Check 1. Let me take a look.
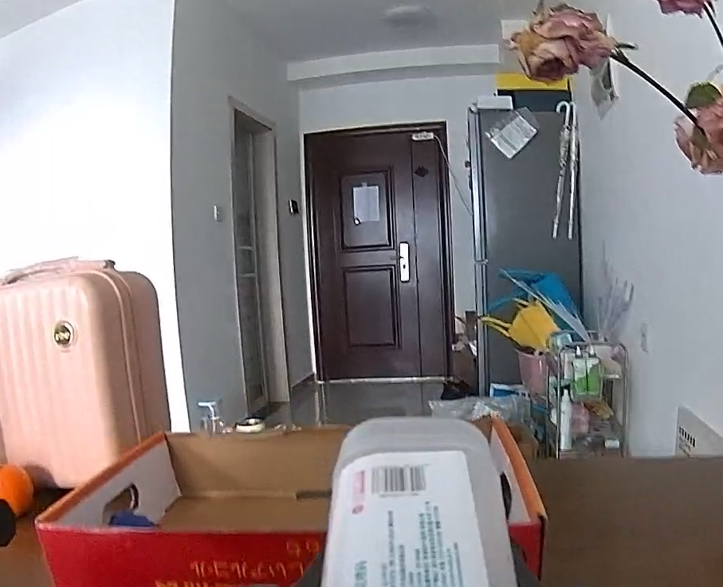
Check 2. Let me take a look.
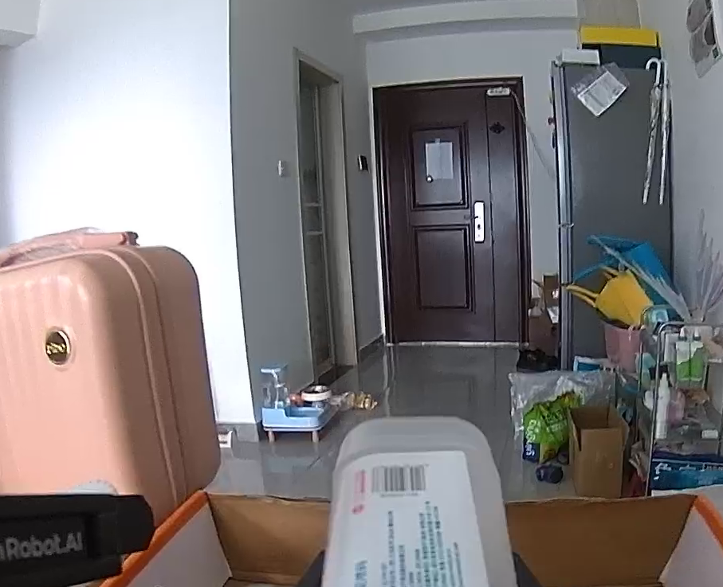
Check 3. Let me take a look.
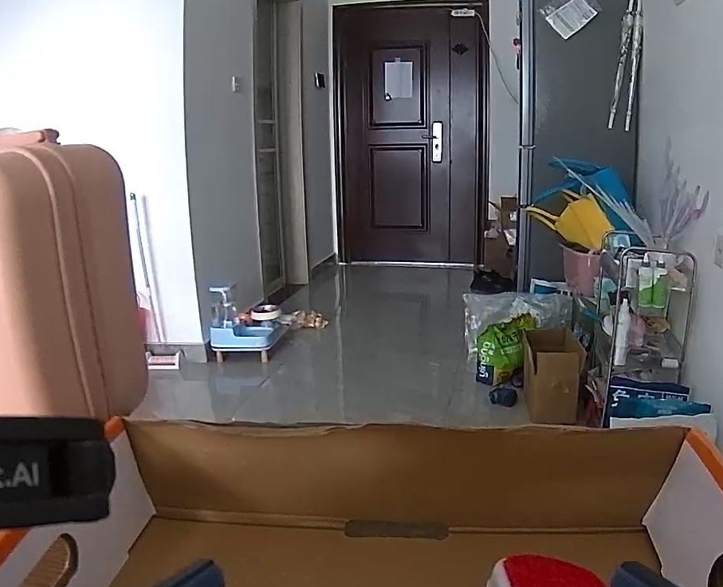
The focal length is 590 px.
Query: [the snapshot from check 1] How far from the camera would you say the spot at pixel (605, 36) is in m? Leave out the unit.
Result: 0.39
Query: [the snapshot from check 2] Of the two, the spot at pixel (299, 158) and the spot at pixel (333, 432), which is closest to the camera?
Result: spot at pixel (333, 432)
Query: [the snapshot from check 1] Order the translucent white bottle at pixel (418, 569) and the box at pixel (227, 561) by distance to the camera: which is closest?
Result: translucent white bottle
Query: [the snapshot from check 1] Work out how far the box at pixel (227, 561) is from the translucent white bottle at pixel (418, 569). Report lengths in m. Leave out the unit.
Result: 0.26
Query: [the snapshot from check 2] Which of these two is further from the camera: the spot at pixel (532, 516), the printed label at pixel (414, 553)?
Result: spot at pixel (532, 516)
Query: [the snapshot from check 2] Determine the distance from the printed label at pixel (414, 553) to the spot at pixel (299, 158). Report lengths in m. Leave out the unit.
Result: 3.46
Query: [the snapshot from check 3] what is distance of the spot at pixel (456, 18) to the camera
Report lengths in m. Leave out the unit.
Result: 4.14
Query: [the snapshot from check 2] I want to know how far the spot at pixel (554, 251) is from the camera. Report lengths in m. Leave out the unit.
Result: 4.37
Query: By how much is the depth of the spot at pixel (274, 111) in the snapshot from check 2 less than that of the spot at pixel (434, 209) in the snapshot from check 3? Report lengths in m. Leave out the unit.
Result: 1.43
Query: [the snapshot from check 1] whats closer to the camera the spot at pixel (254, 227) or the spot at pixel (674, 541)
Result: spot at pixel (674, 541)
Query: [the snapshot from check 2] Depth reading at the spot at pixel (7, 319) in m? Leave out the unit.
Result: 0.39
